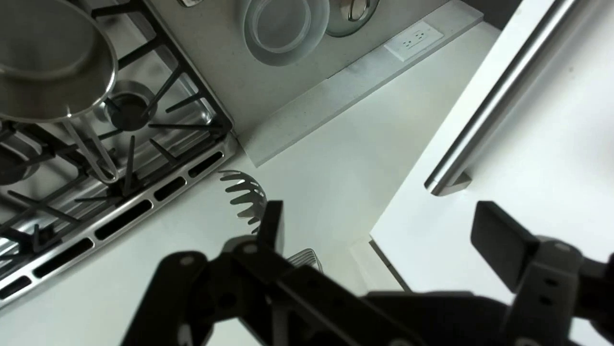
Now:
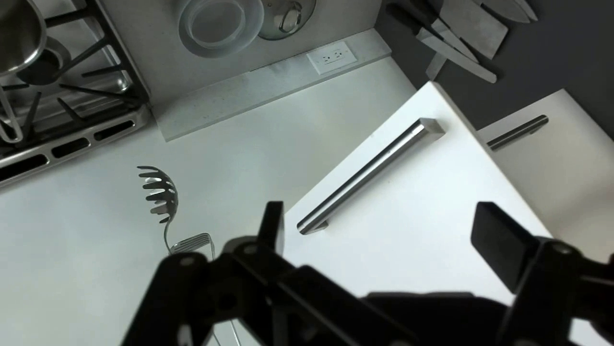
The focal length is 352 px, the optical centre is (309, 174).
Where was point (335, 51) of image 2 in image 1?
[415, 33]
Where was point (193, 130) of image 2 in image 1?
[280, 150]
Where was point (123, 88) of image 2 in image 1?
[207, 121]
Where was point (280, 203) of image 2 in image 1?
on the gripper
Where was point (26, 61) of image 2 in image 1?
[105, 92]
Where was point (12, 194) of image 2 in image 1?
[128, 244]
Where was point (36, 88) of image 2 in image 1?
[131, 134]
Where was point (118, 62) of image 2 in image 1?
[196, 91]
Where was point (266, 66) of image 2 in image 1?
[342, 69]
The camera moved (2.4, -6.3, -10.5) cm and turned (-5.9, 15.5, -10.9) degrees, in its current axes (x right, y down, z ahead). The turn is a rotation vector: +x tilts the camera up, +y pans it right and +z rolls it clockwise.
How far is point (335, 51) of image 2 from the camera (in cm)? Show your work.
In image 1: (415, 33)
Lens distortion: small
Without the rotation = (415, 33) rotated by (5.9, -15.5, 10.9) degrees = (347, 12)
Shift in y = 12 - 51 = -39 px
Pixels from centre = 12 - 174 = -162 px
Depth = (focal length · move down - pixels from centre · move ahead) / shift = (352 · (-6.3) - (-162) · (-10.5)) / (-39) = (-2217.6 - 1701) / (-39) = -3918.6 / (-39) = 100.5 cm
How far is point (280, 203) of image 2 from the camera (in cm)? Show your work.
In image 1: it moves with the camera, so can't triangulate
Depth ≈ 14.8 cm
